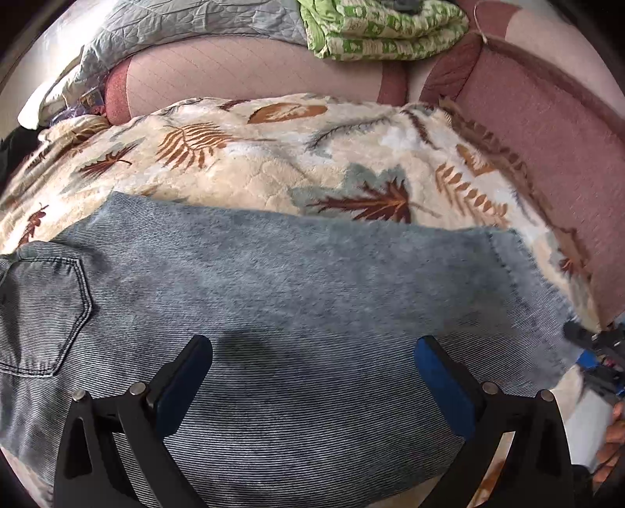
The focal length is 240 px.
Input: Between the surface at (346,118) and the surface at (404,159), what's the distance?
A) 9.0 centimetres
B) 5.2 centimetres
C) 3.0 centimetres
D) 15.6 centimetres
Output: D)
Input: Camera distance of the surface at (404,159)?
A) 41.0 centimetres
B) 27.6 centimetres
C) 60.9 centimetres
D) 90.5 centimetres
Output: B)
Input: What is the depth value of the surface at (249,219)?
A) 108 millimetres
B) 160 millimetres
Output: B)
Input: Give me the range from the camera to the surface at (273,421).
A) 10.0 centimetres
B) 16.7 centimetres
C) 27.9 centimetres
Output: A)
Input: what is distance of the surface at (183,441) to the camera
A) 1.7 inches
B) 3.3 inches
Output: B)
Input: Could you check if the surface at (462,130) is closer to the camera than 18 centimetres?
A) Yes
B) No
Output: B)
